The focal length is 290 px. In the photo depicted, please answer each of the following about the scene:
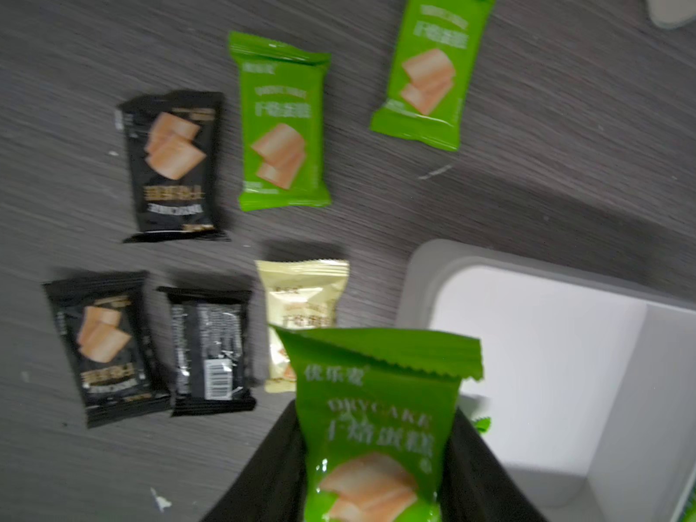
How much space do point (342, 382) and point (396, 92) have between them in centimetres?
14.6

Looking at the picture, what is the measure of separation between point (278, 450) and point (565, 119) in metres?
0.226

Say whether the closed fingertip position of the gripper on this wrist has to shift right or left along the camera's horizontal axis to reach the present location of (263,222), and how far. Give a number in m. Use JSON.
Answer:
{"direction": "left", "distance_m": 0.057}

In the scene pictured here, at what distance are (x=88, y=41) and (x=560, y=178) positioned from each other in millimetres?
286

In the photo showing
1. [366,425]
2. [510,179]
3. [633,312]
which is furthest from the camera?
[633,312]

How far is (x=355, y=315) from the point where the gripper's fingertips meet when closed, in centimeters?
10.4

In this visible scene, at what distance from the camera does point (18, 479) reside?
213 millimetres

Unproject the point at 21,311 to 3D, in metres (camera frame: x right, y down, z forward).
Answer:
(-0.202, 0.029, 0.192)

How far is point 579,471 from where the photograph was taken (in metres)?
0.229

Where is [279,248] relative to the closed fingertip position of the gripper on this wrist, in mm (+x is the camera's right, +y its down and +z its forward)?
(-48, -56, 92)

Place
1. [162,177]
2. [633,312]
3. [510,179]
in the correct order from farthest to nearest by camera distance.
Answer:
[633,312] > [510,179] > [162,177]

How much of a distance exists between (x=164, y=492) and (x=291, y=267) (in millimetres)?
186

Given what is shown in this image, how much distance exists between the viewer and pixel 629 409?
210mm

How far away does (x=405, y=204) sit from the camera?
7.27 inches

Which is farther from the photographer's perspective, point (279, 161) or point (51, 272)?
point (51, 272)

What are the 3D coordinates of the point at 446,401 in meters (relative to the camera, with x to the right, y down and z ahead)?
(0.023, 0.030, 0.068)

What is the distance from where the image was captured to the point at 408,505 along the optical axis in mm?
72

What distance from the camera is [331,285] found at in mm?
181

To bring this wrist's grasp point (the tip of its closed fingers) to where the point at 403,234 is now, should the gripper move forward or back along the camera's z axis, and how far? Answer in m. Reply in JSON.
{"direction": "forward", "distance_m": 0.092}

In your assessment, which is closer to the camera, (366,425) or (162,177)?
(366,425)

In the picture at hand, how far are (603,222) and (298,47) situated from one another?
0.223 meters

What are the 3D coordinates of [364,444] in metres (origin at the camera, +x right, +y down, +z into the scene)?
(0.004, 0.041, 0.071)

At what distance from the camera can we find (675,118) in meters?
0.178

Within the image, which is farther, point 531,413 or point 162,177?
point 531,413

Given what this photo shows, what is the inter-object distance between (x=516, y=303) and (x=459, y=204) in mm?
76

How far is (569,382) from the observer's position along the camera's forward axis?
21.2cm

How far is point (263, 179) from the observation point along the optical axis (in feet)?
0.547
